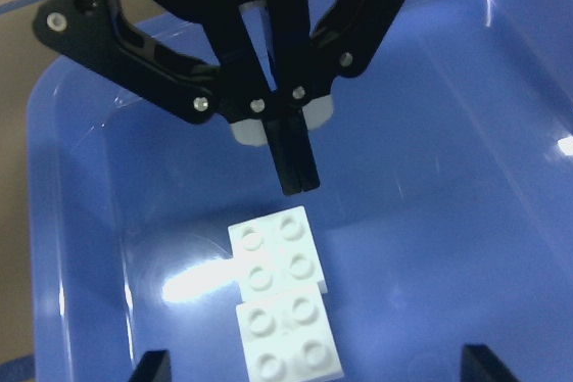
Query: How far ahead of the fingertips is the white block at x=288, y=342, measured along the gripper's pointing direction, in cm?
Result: 0.8 cm
